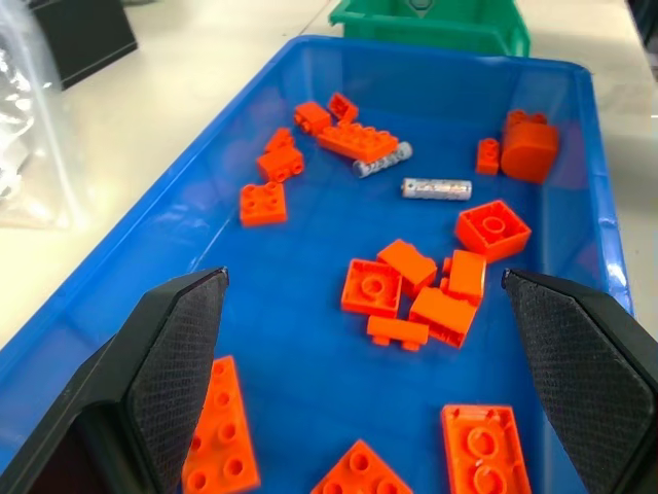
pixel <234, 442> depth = 169 millimeters.
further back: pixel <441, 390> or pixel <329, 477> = Pixel <441, 390>.
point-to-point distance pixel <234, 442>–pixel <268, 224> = 141 millimeters.
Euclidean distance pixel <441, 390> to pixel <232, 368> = 101 millimeters.
